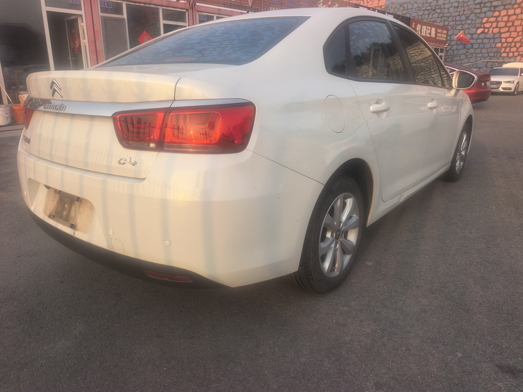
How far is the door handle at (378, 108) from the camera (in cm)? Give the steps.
Edge pixels: (369, 108), (389, 108)
Real span ≈ 10.5 cm
Apparent span = 389 − 369 = 20 px
Focal length ≈ 360 px
Depth = focal length × real span ÷ apparent span = 360 × 10.5 ÷ 20 = 189.0 cm
